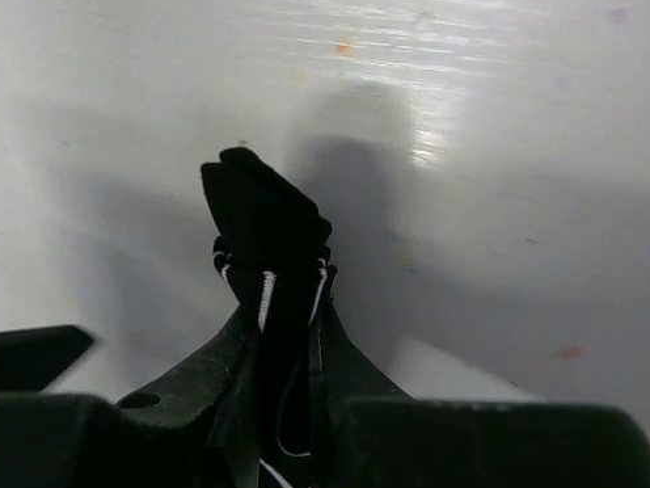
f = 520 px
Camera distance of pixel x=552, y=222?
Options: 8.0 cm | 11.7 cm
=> 11.7 cm
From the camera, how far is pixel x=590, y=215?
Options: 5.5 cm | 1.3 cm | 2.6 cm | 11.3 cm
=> 11.3 cm
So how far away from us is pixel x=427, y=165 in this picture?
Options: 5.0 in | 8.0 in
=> 5.0 in
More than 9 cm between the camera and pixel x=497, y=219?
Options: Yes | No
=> Yes
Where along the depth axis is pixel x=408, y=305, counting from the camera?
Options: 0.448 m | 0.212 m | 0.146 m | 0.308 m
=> 0.146 m
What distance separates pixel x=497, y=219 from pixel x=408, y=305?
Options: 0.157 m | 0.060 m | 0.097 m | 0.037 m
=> 0.037 m
